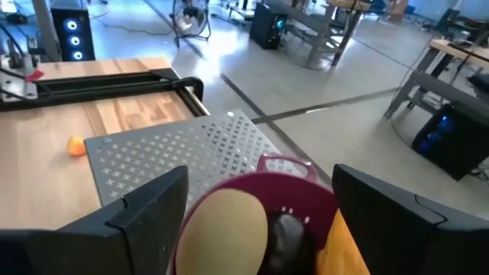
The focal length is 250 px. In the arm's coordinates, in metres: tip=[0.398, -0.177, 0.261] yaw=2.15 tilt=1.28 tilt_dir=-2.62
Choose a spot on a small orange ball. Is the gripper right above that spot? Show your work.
Small orange ball: at (75, 145)
Spot straight below the gripper: (246, 238)
Gap right in the image ≈ -0.254 m
Gap up in the image ≈ 0.240 m
Image right, in the arm's axes = (cos(yaw), sin(yaw)) = (cos(2.15), sin(2.15)) = (-0.547, 0.837)
Image up, in the arm's axes = (-sin(yaw), cos(yaw)) = (-0.837, -0.547)
Move = gap right × image right + gap up × image up = -0.254 × (-0.547, 0.837) + 0.240 × (-0.837, -0.547) = (-0.062, -0.344) m
Goal = tip + move = (0.398, -0.177) + (-0.062, -0.344) = (0.336, -0.521) m
Length of the move = √((-0.062)² + (-0.344)²) = 0.350 m
Lined up (within 0.02 m)? 0.350 ≥ 0.02, so no
